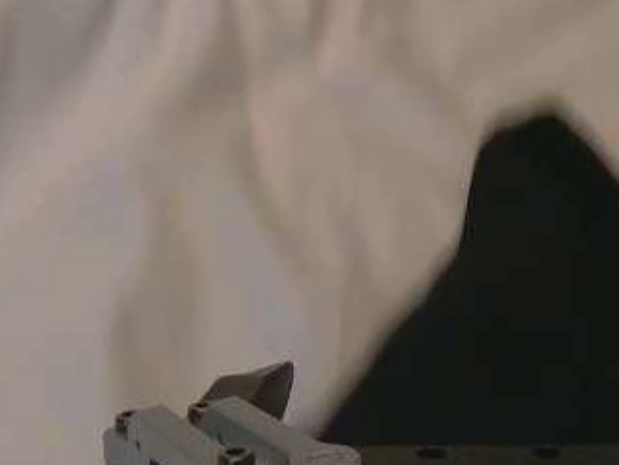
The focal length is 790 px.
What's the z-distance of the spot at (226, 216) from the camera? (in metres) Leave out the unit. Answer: 0.272
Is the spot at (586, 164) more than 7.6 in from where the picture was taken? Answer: yes
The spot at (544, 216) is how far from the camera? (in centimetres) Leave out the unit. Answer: 30.2
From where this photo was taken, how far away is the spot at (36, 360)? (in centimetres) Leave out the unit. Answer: 23.4
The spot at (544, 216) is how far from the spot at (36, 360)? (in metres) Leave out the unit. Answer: 0.186
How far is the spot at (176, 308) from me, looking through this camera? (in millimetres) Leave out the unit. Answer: 250
